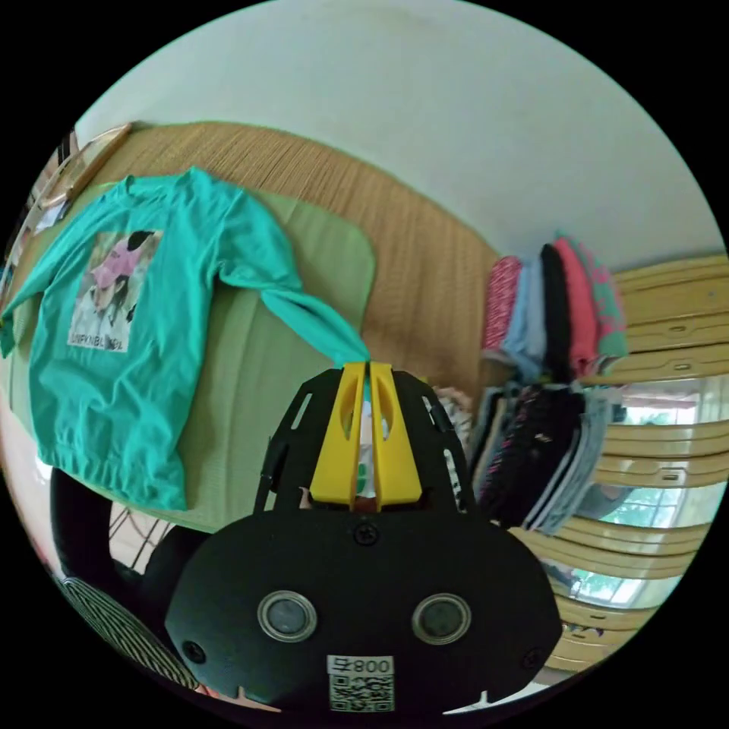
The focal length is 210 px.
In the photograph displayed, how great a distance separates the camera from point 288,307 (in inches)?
17.14

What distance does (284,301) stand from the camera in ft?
1.442
